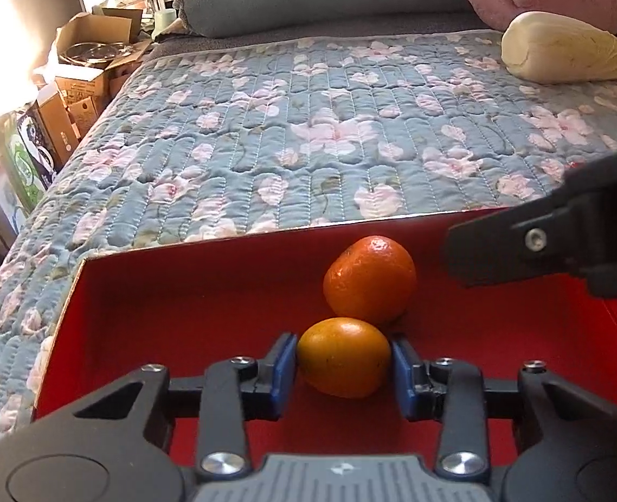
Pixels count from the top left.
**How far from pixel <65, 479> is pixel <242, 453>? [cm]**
My estimate is 3.3 cm.

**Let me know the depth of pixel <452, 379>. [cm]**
Around 9.2 cm.

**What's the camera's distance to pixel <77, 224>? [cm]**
Roughly 26.7 cm.

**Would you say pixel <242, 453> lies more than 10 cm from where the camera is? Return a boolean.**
false

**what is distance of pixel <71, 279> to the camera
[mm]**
227 mm from the camera.

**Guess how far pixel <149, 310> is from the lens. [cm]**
Around 19.7 cm.

